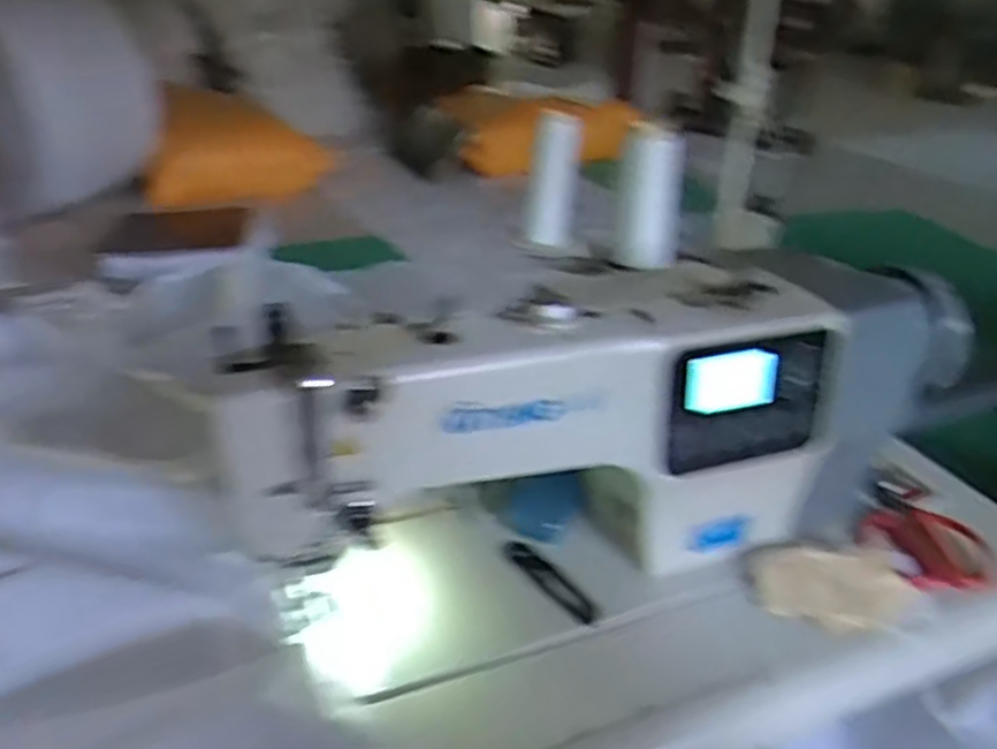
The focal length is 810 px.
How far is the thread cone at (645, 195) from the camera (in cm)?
102.2
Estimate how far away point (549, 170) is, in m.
1.06
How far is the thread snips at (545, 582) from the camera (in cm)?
66.9
